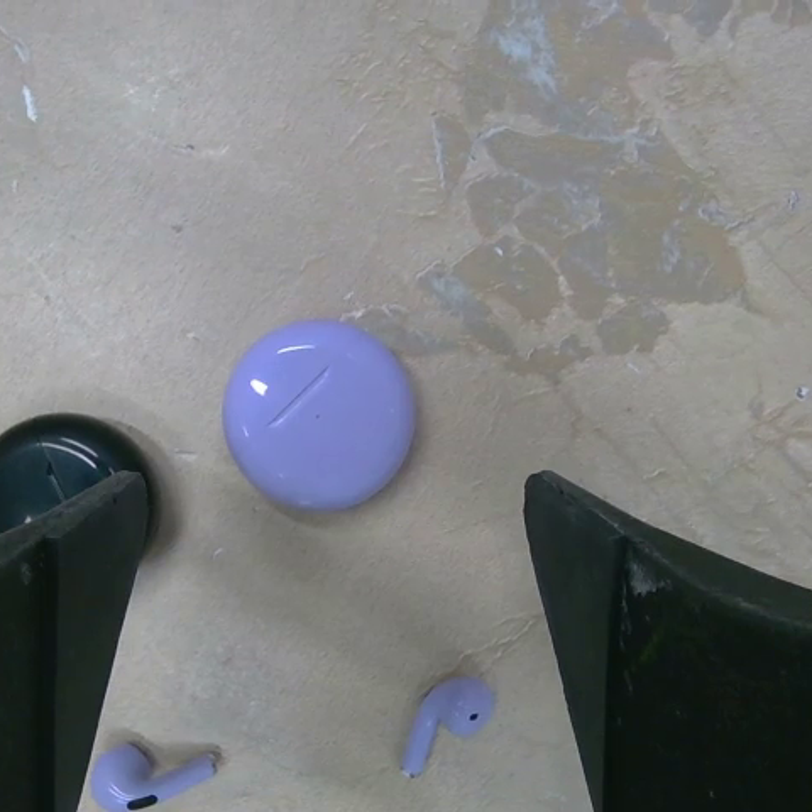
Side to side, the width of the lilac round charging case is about 48 mm.
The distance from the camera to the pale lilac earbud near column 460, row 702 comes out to 179 mm.
